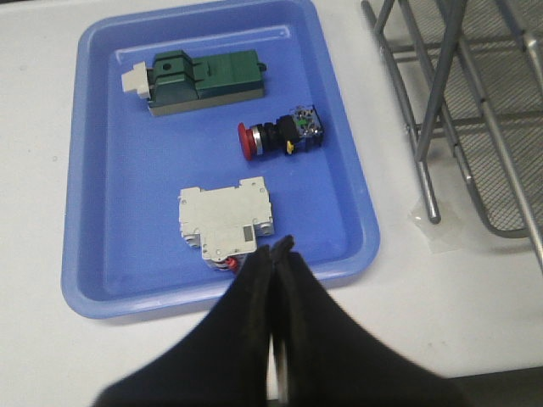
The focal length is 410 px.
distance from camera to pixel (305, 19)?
It's 445 millimeters away.

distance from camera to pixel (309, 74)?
It's 436 millimeters away.

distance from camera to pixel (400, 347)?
It's 330 millimeters away.

